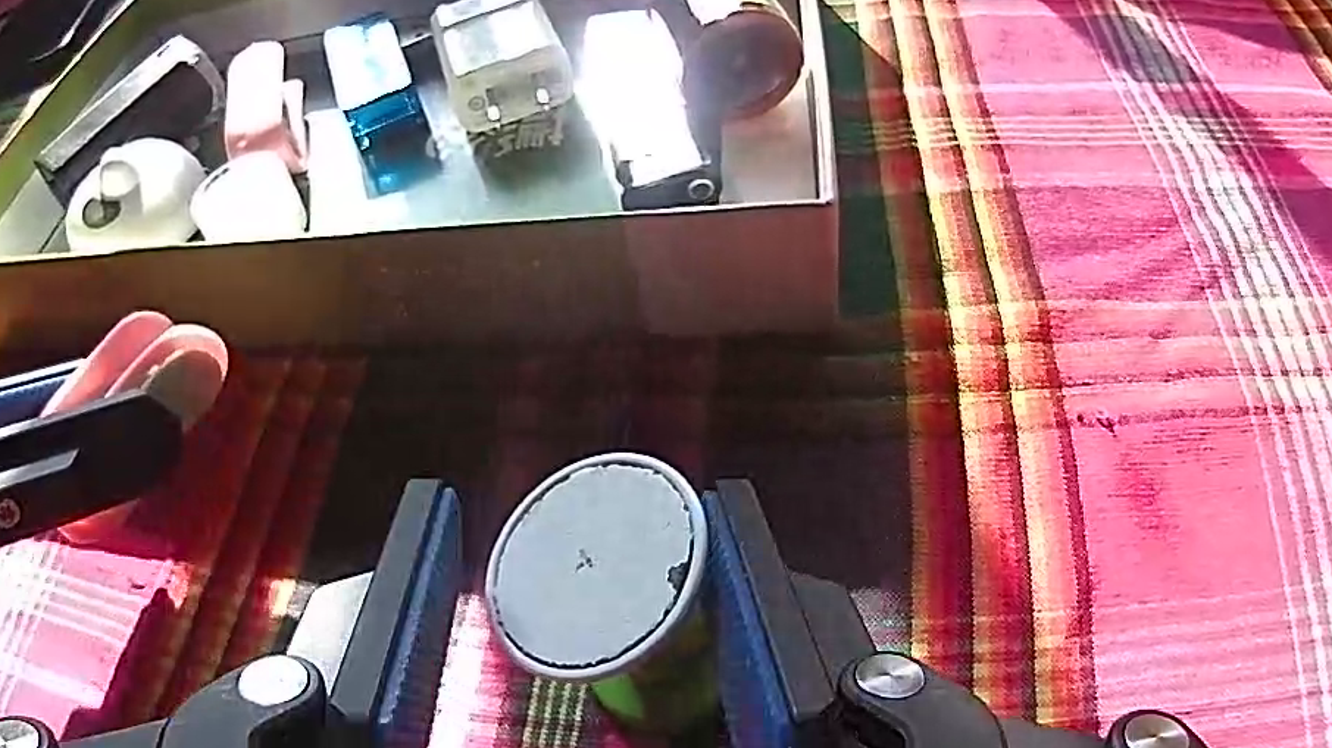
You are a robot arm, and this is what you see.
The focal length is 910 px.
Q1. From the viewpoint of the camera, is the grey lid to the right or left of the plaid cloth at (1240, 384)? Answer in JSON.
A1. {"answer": "left"}

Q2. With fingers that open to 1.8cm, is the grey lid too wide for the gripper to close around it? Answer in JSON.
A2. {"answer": true}

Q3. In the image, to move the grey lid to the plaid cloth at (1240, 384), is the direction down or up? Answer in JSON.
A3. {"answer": "up"}

